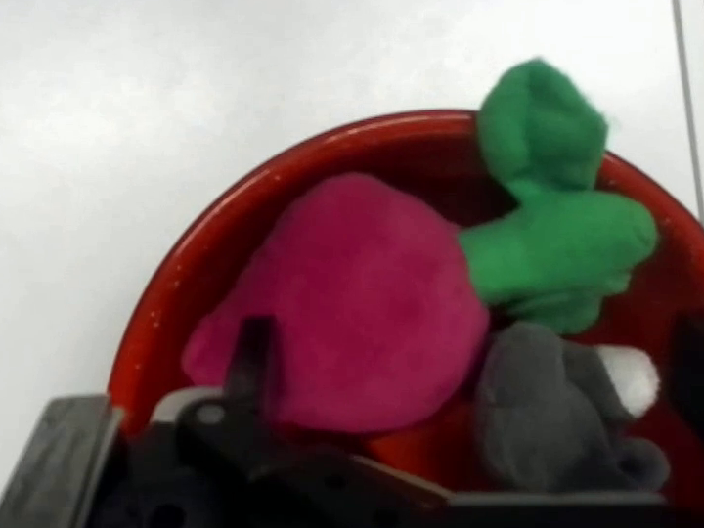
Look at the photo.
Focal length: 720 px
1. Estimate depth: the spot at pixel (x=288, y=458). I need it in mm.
The depth is 96 mm.
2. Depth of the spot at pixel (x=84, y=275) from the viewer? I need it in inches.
Estimated at 8.3 in.
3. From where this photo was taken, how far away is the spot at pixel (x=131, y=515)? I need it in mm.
110 mm from the camera.
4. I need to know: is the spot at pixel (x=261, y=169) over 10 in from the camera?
no
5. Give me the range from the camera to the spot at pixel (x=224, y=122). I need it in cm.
About 21.6 cm.
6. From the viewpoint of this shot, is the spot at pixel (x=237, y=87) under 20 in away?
yes
